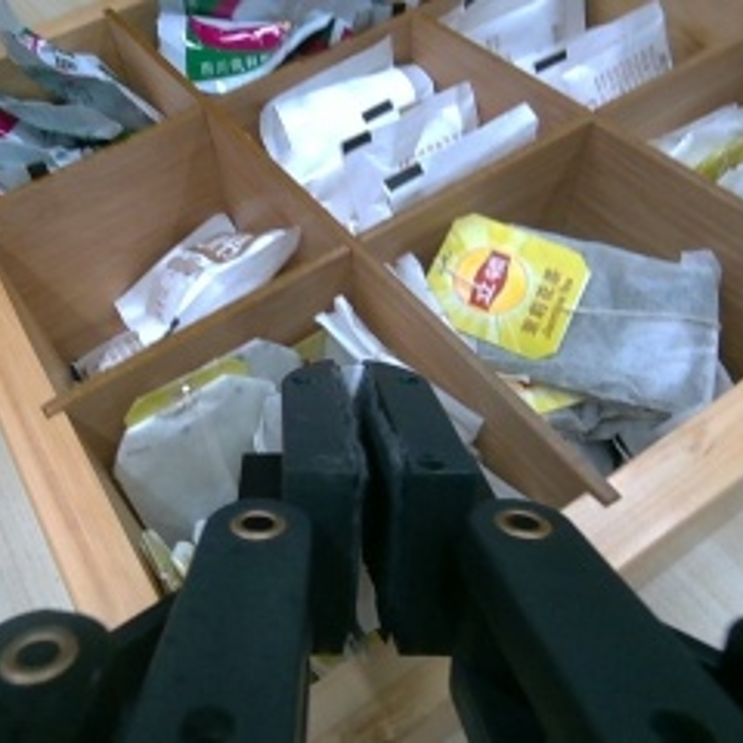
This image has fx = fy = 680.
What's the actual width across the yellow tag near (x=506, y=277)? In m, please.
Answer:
Around 0.031 m
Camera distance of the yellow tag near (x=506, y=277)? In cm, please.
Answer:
Around 14.9 cm
